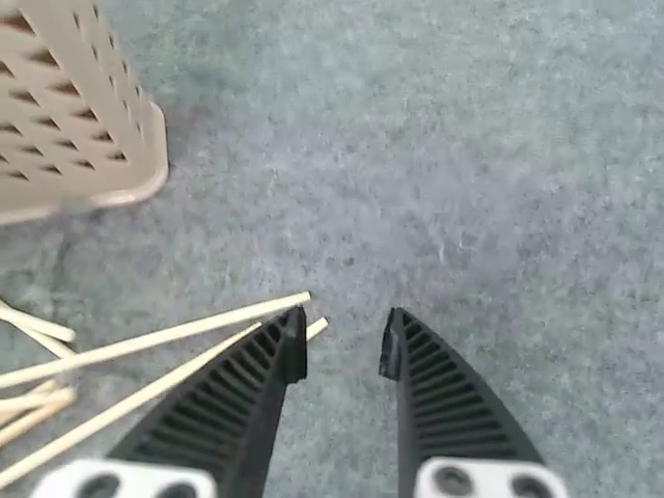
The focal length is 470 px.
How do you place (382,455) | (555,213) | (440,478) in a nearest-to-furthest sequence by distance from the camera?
1. (440,478)
2. (382,455)
3. (555,213)

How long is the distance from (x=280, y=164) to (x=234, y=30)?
11.5 cm

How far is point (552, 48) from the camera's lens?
0.296 meters

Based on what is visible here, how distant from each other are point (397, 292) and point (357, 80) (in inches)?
5.50

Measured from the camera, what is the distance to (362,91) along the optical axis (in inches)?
11.18

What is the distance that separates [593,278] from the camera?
229 millimetres

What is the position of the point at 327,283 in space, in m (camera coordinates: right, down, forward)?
(-0.007, 0.017, 0.232)

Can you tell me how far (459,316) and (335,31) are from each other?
0.204 meters

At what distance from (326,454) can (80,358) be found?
0.393 feet

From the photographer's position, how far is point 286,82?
0.949 ft

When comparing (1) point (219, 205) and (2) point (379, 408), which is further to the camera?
(1) point (219, 205)

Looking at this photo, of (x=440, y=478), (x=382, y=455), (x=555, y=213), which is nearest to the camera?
(x=440, y=478)

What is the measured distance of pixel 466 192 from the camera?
251 millimetres

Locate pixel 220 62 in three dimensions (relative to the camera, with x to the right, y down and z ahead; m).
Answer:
(-0.077, -0.119, 0.298)

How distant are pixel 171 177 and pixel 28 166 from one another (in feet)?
0.217

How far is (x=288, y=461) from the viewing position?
196mm

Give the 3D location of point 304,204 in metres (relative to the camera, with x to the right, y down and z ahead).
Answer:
(-0.020, -0.024, 0.251)

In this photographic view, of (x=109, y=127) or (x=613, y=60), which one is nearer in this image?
(x=109, y=127)

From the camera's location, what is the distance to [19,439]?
20.2 cm

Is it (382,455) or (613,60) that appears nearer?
(382,455)

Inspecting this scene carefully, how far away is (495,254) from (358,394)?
9.7 cm

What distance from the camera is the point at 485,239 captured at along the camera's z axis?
238 millimetres

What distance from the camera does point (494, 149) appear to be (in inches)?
10.36
